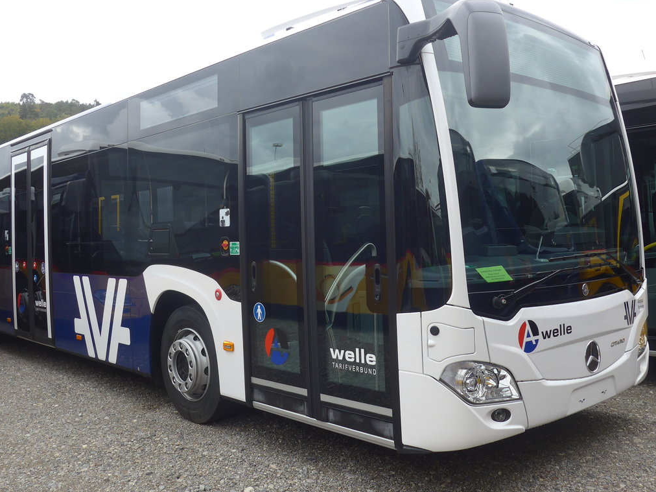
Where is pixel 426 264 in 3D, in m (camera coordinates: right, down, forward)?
(0.52, 0.10, 3.33)

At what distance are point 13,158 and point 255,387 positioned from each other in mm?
5421

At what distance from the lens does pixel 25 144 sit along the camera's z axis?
25.2ft

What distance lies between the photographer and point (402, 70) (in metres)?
3.44

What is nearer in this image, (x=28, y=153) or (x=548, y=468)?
(x=548, y=468)

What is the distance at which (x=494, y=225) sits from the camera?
11.2ft

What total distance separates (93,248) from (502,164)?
14.3 feet

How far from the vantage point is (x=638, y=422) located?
4870 millimetres

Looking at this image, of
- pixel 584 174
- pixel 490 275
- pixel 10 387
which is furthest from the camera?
pixel 10 387

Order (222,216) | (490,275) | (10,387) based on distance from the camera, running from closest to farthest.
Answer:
1. (490,275)
2. (222,216)
3. (10,387)

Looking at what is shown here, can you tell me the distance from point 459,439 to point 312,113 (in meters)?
2.12

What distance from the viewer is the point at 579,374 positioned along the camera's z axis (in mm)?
3713

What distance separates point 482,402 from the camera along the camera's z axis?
331 cm

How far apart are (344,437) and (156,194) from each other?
2554mm

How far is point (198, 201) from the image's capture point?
4874 millimetres

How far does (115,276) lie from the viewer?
595cm

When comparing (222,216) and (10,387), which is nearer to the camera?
(222,216)

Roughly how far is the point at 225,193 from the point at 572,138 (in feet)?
7.90

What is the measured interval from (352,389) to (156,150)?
9.45 feet

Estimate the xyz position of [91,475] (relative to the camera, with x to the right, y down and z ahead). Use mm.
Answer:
(-1579, 1528, 4183)

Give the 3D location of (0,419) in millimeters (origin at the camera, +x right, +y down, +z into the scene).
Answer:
(-2908, 1541, 5538)

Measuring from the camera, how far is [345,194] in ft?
12.4
